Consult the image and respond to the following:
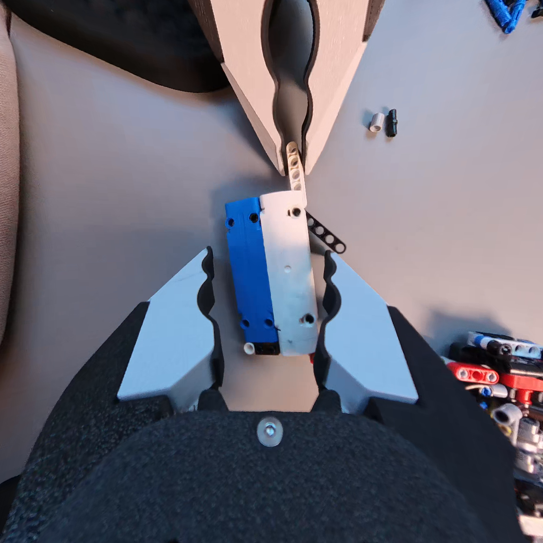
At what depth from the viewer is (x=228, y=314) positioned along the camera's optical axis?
6.15 inches

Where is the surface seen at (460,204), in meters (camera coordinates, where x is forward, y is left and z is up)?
(0.154, -0.128, 0.045)

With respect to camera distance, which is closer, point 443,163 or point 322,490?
point 322,490

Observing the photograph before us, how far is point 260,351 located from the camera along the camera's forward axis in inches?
5.66

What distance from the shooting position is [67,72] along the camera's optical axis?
154 mm

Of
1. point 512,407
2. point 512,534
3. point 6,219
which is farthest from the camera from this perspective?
point 6,219

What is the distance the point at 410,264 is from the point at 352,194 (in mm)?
62

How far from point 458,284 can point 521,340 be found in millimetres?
49

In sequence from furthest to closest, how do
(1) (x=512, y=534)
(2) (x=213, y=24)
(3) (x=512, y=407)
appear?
(3) (x=512, y=407) > (2) (x=213, y=24) > (1) (x=512, y=534)

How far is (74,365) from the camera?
0.16 meters

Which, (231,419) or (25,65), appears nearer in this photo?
(231,419)

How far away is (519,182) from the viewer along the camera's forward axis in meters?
0.15

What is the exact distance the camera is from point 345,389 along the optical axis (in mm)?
68

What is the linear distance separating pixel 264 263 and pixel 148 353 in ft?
0.26

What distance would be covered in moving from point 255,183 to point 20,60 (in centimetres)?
17.8

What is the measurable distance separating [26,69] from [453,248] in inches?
12.31

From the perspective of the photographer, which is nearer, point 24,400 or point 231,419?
point 231,419

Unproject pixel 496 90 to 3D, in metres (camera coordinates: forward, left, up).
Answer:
(0.152, -0.150, 0.121)

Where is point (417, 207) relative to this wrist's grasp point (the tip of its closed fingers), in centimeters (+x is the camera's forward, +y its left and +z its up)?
(0.1, -9.9, 2.9)

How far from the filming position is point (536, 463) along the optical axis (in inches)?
4.79

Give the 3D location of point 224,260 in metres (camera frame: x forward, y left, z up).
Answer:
(0.156, 0.032, 0.008)

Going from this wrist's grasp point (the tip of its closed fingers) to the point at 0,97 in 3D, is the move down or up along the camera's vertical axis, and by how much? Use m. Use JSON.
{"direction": "up", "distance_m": 0.091}

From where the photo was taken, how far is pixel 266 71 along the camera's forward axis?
0.10 m

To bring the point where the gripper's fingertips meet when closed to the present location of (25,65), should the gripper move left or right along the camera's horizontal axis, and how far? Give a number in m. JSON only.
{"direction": "left", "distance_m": 0.166}

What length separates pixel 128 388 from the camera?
0.201 feet

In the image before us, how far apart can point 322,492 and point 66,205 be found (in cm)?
20.7

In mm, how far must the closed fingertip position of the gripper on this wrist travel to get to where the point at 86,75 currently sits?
172
